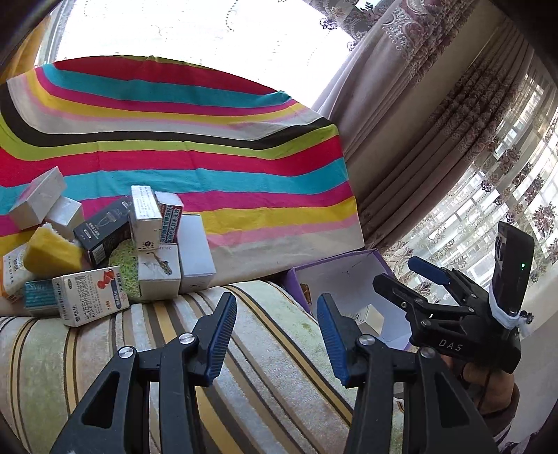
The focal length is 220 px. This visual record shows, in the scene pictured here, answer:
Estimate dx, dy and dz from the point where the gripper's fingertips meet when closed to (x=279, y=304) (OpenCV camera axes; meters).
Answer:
(0.005, 0.032, 0.094)

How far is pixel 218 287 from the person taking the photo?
0.242 m

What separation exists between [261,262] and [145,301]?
0.172 meters

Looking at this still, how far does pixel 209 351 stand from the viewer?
2.90 inches

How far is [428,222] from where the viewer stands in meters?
0.970

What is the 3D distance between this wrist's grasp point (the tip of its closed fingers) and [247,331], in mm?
57

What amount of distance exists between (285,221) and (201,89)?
499mm

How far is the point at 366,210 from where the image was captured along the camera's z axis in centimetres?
109.9

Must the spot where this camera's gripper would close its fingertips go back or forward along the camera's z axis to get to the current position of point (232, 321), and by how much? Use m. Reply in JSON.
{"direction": "back", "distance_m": 0.021}

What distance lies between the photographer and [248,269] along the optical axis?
0.293 m

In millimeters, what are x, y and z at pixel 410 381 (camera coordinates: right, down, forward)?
(53, 54, 58)

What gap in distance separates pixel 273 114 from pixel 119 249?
615 mm

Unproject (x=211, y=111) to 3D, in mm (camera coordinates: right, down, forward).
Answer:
(-192, -396, 548)

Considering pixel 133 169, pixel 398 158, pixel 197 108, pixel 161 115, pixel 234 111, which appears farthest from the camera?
pixel 398 158

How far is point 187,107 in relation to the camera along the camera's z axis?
50.2 cm

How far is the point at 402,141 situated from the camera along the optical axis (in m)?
0.830

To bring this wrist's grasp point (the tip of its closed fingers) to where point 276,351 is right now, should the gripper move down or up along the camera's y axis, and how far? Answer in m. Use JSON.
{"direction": "down", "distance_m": 0.051}

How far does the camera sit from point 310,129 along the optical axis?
54.3cm

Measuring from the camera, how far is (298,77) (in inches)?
25.04

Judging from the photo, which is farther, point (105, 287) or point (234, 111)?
point (234, 111)

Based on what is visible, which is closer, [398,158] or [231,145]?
[231,145]

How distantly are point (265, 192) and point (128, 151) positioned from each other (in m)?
0.291

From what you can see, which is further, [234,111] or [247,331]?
[234,111]

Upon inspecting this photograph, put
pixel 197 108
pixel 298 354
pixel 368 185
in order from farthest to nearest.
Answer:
pixel 368 185, pixel 197 108, pixel 298 354

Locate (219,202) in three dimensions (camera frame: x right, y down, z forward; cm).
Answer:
(-9.1, -6.6, 34.4)

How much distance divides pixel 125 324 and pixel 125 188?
219 millimetres

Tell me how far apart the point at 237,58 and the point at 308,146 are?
1.302 ft
